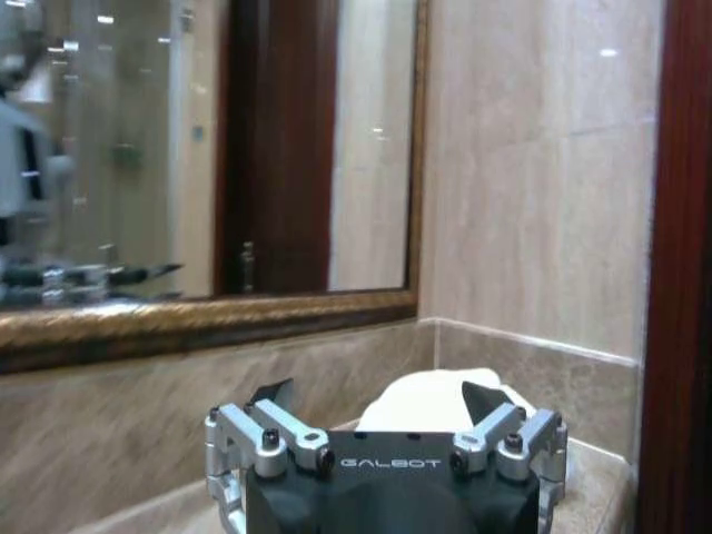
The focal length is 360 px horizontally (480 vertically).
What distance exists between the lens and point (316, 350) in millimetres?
570

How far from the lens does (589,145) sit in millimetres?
646

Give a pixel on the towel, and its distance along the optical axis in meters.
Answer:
(439, 398), 0.535 meters

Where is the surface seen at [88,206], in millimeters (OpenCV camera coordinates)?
(-301, -52, 399)

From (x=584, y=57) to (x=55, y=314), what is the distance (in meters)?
0.822

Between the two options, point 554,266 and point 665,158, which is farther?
point 554,266

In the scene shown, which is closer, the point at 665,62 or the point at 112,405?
the point at 112,405

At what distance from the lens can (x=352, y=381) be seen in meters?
0.632

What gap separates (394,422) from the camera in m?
0.514

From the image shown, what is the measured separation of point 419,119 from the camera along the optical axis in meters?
0.736

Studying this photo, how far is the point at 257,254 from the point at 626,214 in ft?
2.125

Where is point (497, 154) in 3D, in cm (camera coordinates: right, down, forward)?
(28.0, -18.0, 75.6)

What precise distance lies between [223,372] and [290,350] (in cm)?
10.4

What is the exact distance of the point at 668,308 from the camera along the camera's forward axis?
54.7 cm

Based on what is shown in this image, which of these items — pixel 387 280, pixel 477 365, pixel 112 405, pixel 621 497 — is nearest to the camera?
pixel 112 405

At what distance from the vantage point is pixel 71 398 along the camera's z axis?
350 millimetres

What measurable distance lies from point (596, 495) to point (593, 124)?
457 millimetres

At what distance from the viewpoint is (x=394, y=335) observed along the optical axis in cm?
71.1
